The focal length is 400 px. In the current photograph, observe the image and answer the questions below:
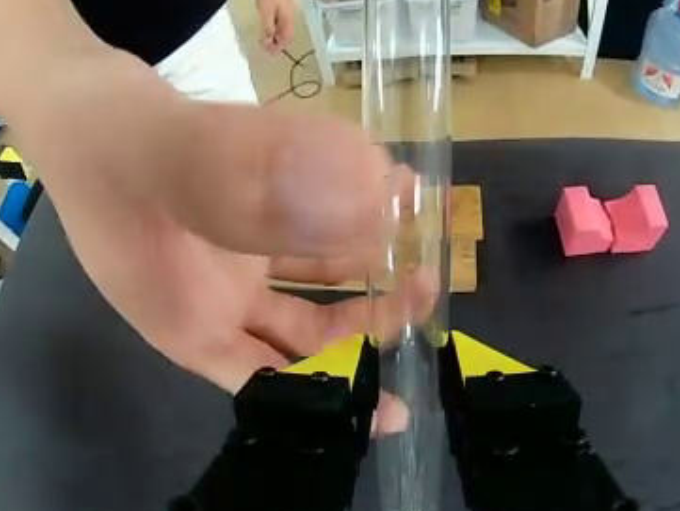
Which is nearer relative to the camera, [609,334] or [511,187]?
[609,334]

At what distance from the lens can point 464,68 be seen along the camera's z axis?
1.449 m

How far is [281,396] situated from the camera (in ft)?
0.256

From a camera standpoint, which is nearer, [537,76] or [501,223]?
[501,223]

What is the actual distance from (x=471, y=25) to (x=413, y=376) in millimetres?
1560

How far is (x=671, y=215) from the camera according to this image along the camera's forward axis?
26.4cm

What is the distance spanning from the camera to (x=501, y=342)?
10.39 inches

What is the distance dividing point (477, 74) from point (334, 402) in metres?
1.700

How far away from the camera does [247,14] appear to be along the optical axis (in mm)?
2290

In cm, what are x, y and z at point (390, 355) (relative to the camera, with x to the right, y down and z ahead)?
(1.2, 2.5, 9.8)

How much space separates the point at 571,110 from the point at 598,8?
1.428ft

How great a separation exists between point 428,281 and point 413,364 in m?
0.022

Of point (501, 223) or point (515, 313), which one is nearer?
point (515, 313)

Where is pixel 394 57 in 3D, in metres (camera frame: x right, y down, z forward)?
(0.011, -0.045, 0.082)

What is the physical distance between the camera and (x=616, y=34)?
48.38 inches

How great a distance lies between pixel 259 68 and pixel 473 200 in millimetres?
1962

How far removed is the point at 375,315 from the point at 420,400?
0.028 m

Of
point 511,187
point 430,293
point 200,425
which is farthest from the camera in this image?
point 511,187

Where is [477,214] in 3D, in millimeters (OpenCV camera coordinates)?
(80, -23, 222)

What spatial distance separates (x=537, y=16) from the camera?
1122 millimetres

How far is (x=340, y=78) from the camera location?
1642 millimetres

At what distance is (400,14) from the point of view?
0.256 ft

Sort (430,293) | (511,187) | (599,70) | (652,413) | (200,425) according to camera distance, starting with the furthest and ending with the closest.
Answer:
(599,70), (511,187), (200,425), (652,413), (430,293)
